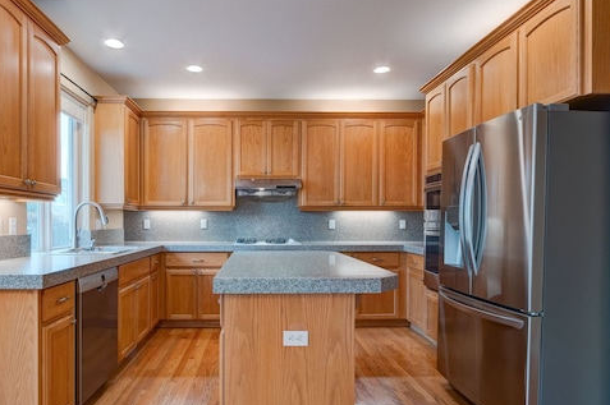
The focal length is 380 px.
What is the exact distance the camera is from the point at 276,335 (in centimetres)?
169

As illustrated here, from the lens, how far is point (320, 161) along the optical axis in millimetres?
4480

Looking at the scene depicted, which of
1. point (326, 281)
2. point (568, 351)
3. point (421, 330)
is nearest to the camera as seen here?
point (326, 281)

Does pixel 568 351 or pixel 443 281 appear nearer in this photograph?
pixel 568 351

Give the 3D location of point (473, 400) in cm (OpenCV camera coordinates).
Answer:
(102, 122, 235)

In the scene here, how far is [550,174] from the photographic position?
2.04 meters

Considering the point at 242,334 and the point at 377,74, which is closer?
the point at 242,334

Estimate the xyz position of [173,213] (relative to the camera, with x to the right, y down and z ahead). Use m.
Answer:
(-1.63, 0.14, 4.51)

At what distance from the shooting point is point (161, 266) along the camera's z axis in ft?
12.8

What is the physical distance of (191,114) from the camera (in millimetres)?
4312

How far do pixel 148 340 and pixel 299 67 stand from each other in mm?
3052

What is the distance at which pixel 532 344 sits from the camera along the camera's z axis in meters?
2.01

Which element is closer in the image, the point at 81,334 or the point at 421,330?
the point at 81,334

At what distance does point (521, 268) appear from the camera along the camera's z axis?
2060mm

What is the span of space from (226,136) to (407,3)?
2387 millimetres

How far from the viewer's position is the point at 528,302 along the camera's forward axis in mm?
2022

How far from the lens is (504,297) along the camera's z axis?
214 centimetres

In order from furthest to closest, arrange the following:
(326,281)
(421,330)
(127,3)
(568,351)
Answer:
(421,330)
(127,3)
(568,351)
(326,281)

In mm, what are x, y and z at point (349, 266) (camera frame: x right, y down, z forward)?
(230, 343, 2017)

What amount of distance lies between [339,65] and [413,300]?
2499 millimetres

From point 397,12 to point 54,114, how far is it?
7.96 ft

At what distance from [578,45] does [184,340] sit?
3.68m

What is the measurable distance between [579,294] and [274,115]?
3320 mm
